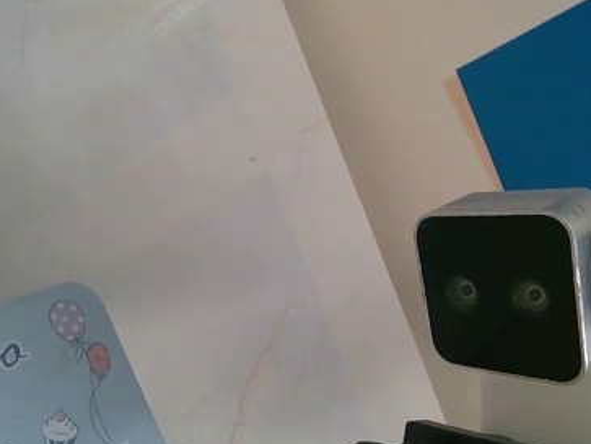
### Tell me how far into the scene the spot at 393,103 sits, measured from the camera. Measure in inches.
26.8 inches.

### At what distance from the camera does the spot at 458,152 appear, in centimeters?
Its depth is about 64.9 centimeters.

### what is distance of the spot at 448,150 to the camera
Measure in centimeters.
The spot at 448,150 sits about 65.3 centimeters away.

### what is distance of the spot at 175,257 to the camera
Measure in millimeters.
Approximately 418 millimeters.

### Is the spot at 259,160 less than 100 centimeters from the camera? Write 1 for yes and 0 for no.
1

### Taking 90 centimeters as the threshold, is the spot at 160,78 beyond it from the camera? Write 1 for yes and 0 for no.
0

